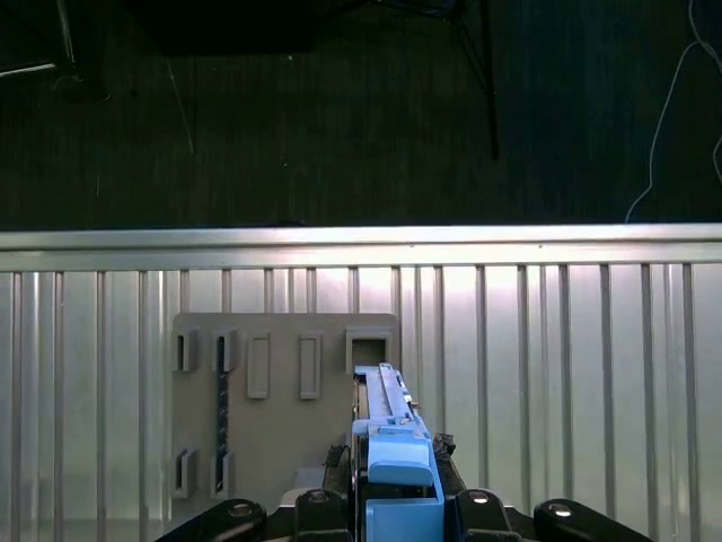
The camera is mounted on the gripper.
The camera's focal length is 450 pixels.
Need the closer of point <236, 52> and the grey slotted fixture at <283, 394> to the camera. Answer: the grey slotted fixture at <283, 394>
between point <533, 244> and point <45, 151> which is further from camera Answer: point <45, 151>
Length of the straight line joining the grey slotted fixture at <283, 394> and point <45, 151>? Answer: 1244 millimetres
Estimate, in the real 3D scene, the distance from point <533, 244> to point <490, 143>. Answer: 910 millimetres
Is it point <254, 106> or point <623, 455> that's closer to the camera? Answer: point <623, 455>
